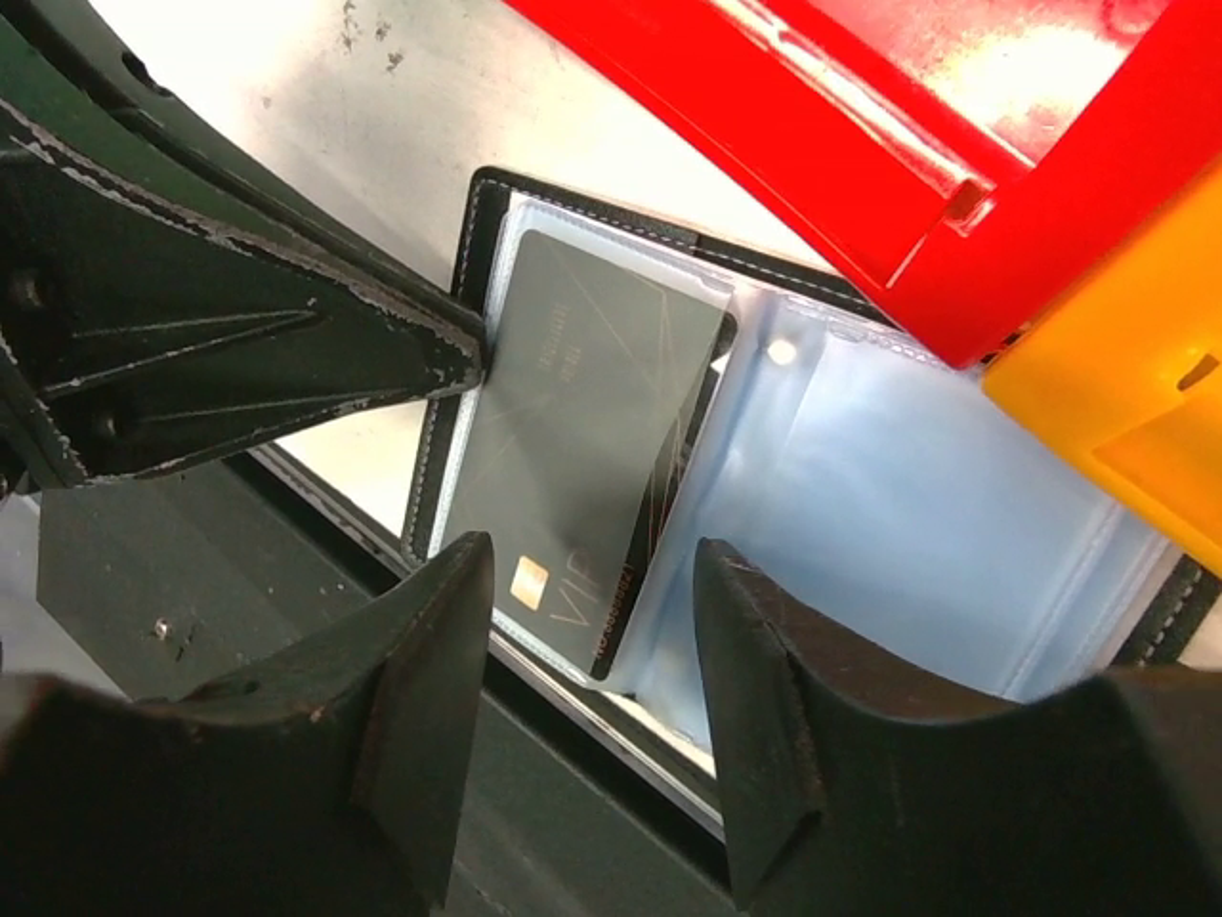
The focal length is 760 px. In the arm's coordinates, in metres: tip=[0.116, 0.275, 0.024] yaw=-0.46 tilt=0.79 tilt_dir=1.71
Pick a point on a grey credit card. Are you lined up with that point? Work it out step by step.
Grey credit card: pixel (596, 396)
Where the gripper would land if lowered straight down: (632, 526)
Error right in the picture: about -0.010 m
Error up in the picture: about 0.027 m
Picture right, in the arm's axes = (cos(yaw), sin(yaw)) = (cos(-0.46), sin(-0.46)) = (0.896, -0.444)
Picture up, in the arm's axes = (-sin(yaw), cos(yaw)) = (0.444, 0.896)
Move = error right * picture right + error up * picture up = -0.010 * (0.896, -0.444) + 0.027 * (0.444, 0.896) = (0.003, 0.029) m
Goal = tip + move = (0.116, 0.275) + (0.003, 0.029) = (0.119, 0.304) m
Length of the move = sqrt(0.003^2 + 0.029^2) = 0.029 m
Lined up (within 0.02 m)? 0.029 >= 0.02, so no
